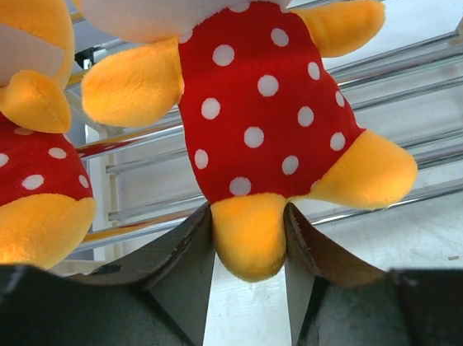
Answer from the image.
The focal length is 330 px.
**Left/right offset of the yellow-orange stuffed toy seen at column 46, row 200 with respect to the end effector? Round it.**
For the yellow-orange stuffed toy seen at column 46, row 200: 4 inches left.

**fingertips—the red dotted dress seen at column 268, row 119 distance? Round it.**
About 2 inches straight-line.

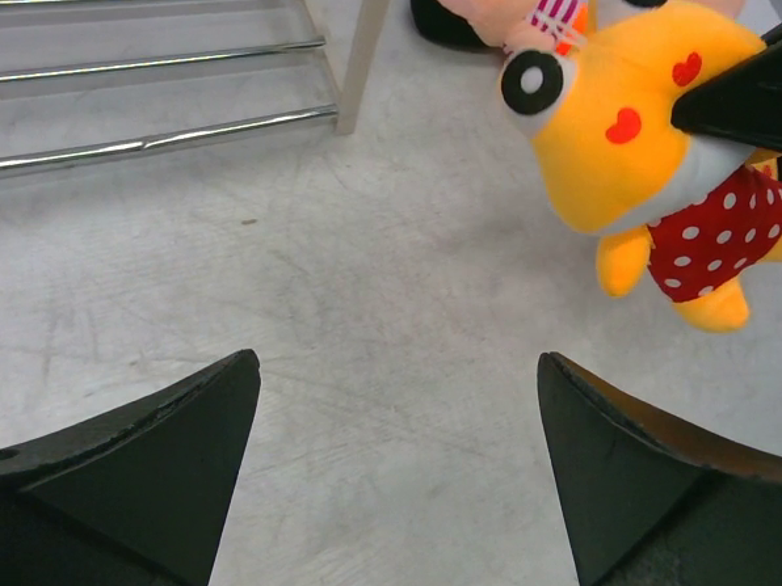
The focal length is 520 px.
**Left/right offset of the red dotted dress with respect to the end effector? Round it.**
For the red dotted dress: 6 inches right.

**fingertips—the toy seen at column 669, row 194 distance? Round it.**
About 7 inches straight-line.

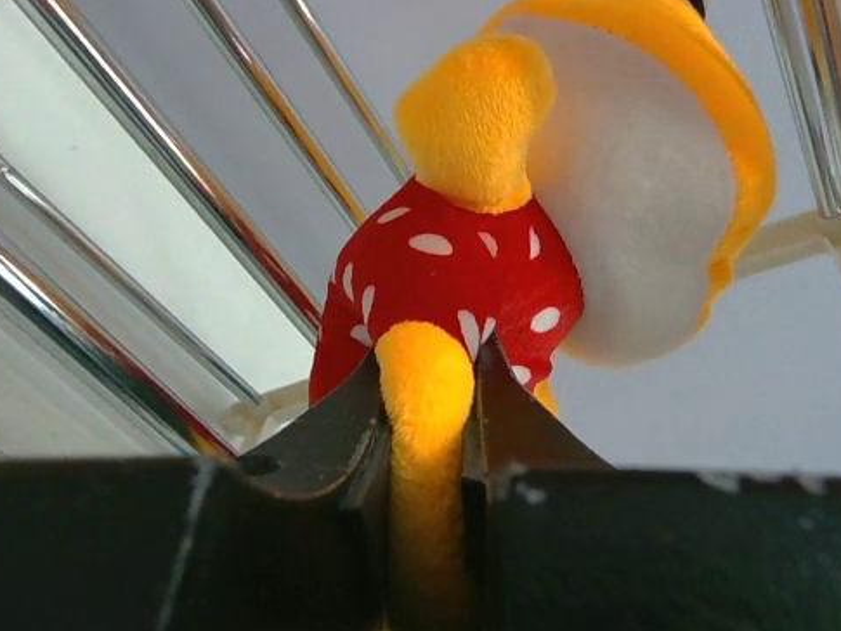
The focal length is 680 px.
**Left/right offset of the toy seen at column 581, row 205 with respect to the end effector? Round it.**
For the toy seen at column 581, row 205: 1 inch right.

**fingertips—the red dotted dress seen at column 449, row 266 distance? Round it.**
About 1 inch straight-line.

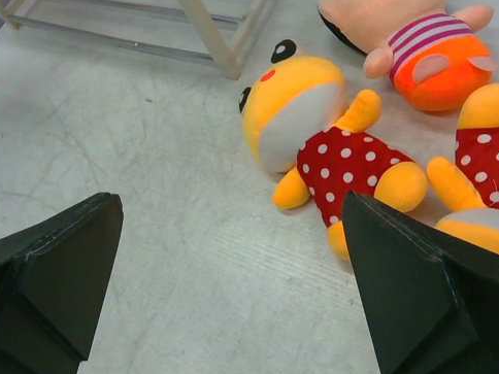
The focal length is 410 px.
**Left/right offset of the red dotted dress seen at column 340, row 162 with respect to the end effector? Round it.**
For the red dotted dress seen at column 340, row 162: 4 inches right.

